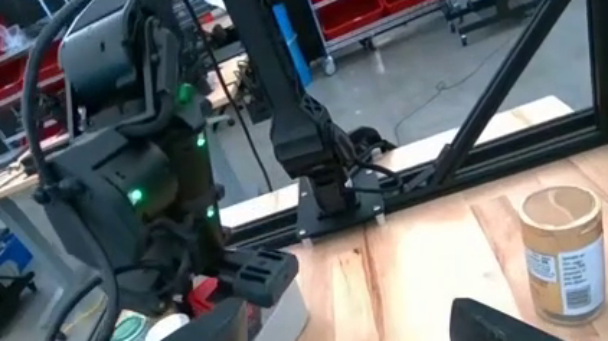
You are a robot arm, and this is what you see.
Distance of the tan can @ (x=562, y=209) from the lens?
roughly 0.368 m
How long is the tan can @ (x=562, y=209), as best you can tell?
roughly 0.119 m
